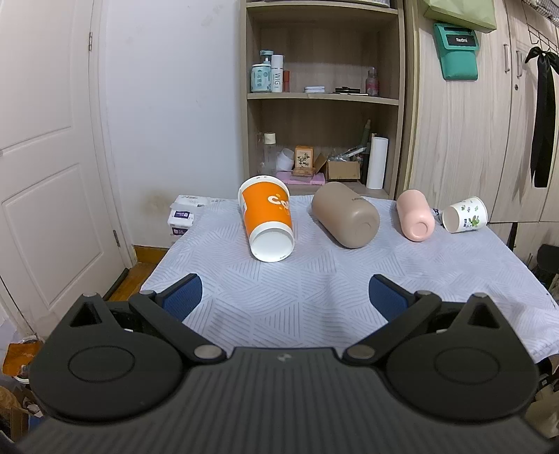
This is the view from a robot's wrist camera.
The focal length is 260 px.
How far would I have to move to get from the pink tumbler at pixel <412, 207> to the orange paper cup at pixel <262, 196> in a straight line (inches)? Format: JSON -> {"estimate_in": 9.7}
Tell me the width of the beige tumbler at pixel <352, 219> in the real world. Measure in inches. Format: JSON -> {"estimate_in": 2.8}
Tell me: the paper roll or the pink tumbler at pixel <412, 207>, which is nearer the camera? Format: JSON -> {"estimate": "pink tumbler"}
check: width of the orange paper cup < 2 in? Format: JSON -> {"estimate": false}
Tell me the distance from the camera to the beige tumbler at pixel <352, 219>. Measure in inches. Format: JSON -> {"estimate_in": 13.9}
